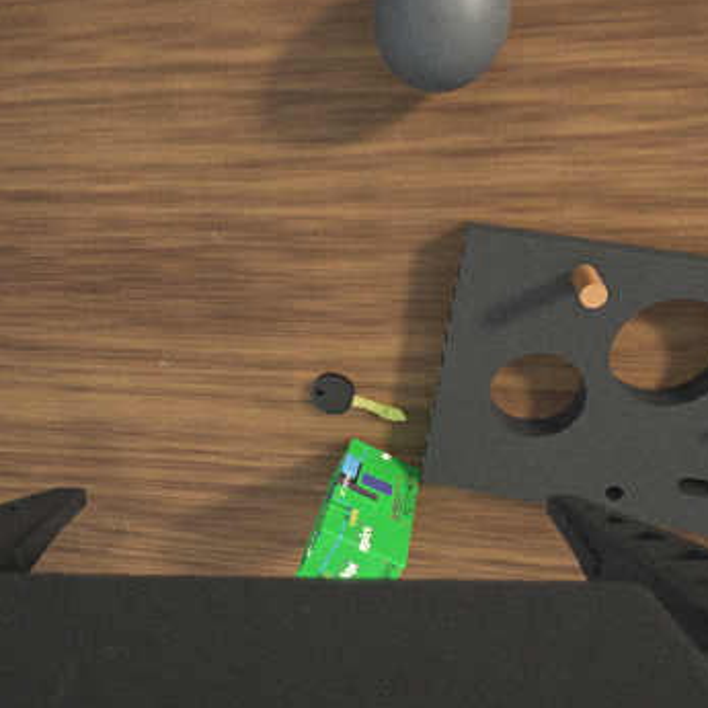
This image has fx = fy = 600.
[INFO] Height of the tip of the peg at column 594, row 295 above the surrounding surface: 2.2 cm
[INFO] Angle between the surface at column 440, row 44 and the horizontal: 24 deg
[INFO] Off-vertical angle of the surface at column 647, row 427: 90 deg
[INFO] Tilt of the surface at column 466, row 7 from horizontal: 23 deg
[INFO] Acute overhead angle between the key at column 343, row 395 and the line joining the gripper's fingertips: 14 deg
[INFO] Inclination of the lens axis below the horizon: 64 deg
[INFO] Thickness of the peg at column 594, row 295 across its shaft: 0.8 cm
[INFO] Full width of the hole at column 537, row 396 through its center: 3.7 cm
